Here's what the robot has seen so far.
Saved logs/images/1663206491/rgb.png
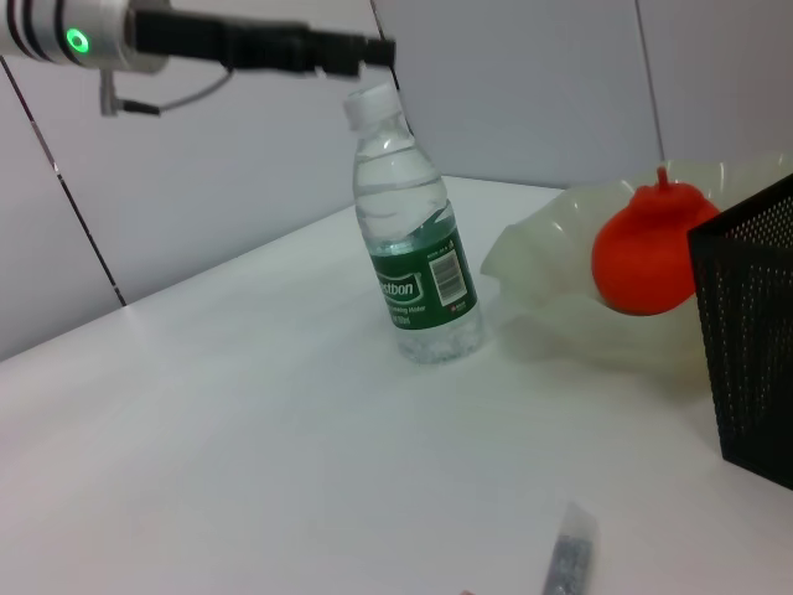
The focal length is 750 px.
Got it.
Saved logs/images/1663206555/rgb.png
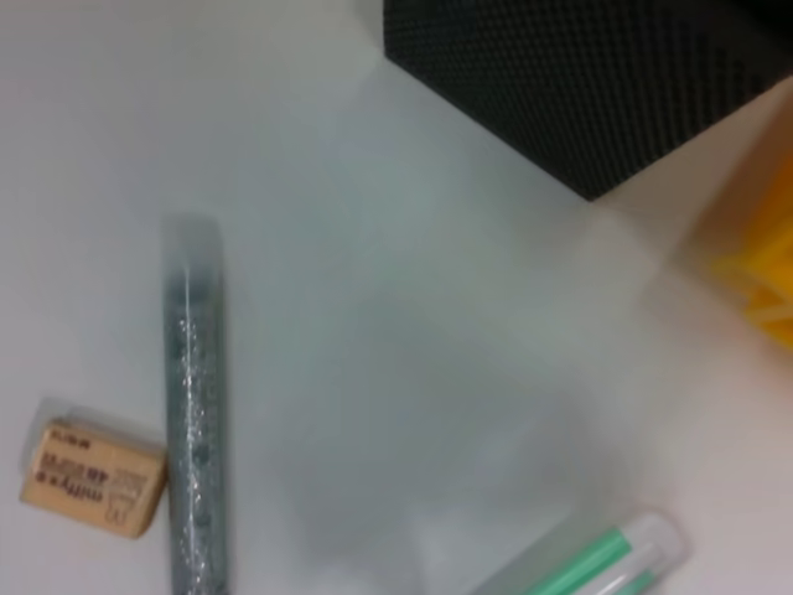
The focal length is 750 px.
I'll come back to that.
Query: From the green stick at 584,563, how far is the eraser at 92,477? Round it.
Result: approx. 13 centimeters
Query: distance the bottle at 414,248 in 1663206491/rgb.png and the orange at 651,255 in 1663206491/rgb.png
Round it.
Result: approx. 14 centimeters
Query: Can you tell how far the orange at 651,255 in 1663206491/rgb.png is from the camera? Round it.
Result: approx. 45 centimeters
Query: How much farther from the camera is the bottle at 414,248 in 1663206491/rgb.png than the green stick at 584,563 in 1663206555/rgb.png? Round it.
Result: 27 centimeters
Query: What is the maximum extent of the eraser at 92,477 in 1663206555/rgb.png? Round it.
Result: approx. 3 centimeters
